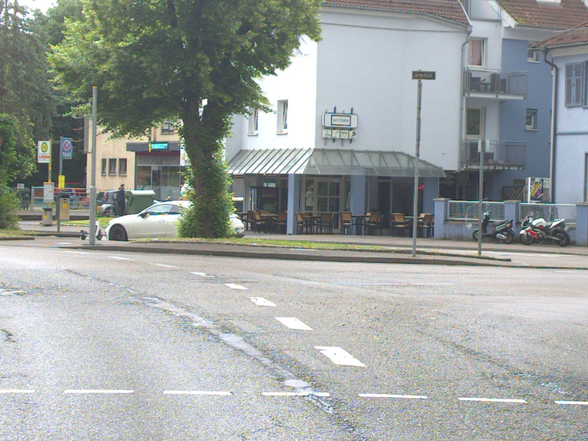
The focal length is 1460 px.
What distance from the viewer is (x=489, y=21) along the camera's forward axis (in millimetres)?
59842

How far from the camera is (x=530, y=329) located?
16.6 m

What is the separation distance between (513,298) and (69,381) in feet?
39.3

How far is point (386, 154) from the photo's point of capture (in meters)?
57.5

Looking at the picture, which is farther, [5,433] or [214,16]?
[214,16]

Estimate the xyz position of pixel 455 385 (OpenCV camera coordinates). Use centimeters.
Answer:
(126, 129, 1144)

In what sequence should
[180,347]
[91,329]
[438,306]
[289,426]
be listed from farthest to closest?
[438,306]
[91,329]
[180,347]
[289,426]

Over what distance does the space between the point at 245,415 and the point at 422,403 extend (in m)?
1.38

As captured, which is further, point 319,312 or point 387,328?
point 319,312

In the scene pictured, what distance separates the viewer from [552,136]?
61368 millimetres

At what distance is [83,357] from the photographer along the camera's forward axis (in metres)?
12.6

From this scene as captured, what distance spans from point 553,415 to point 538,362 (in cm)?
347

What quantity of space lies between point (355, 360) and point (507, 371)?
1342 millimetres

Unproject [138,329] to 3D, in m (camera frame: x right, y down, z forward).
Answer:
(-1.61, 1.12, 15.12)

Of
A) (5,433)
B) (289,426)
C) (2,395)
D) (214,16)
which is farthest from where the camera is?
(214,16)

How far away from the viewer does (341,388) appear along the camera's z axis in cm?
1098

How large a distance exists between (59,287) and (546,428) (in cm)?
1224

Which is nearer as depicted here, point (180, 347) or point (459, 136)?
point (180, 347)

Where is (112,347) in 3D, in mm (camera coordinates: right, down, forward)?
(-1656, 1153, 13319)

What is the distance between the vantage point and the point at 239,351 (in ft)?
43.4

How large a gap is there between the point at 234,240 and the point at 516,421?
27.1 metres

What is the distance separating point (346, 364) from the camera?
40.8 ft

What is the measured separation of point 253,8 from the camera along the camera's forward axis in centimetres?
3437
